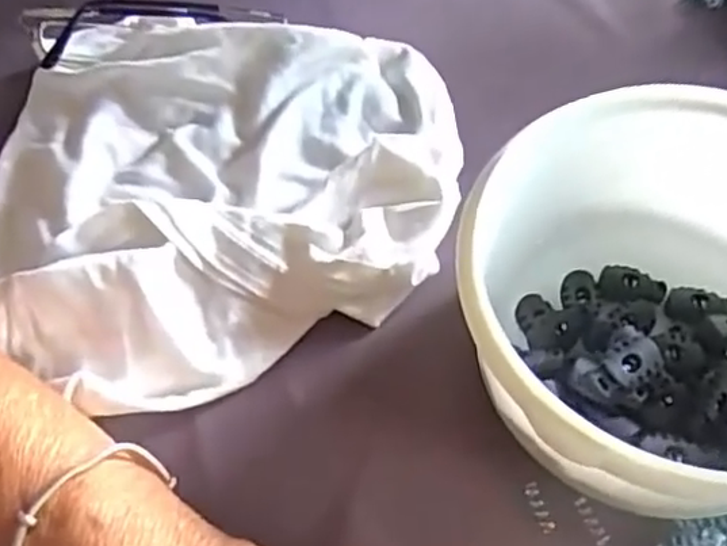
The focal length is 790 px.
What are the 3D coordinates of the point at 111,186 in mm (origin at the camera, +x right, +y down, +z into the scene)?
(-111, -38, 356)

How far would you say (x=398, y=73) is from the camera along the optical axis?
39.0 cm

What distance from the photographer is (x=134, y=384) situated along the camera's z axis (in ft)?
1.081

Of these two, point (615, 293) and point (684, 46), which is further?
point (684, 46)

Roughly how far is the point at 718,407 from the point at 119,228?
0.251m

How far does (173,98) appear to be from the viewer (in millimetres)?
380

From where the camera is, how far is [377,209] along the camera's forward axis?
342 millimetres

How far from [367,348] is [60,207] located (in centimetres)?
14.5

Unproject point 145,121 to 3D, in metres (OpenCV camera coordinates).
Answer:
(-0.103, -0.072, 0.382)

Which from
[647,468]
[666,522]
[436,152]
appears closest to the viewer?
[647,468]

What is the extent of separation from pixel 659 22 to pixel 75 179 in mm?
321

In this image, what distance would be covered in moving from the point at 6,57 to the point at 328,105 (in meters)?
0.183

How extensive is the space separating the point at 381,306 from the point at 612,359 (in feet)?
0.337

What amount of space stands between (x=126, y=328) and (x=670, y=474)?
0.215 m

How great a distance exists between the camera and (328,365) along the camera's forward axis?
0.336 meters

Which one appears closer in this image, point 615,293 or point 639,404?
point 639,404

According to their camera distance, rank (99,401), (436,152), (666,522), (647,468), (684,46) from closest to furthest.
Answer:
(647,468), (666,522), (99,401), (436,152), (684,46)

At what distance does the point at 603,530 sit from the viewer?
0.955 feet

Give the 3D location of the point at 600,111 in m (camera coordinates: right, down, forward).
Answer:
(0.096, -0.065, 0.315)

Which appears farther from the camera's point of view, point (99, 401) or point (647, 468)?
point (99, 401)

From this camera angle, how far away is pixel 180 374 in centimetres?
32.8

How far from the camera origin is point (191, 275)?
333mm

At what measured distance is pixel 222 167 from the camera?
1.179 feet
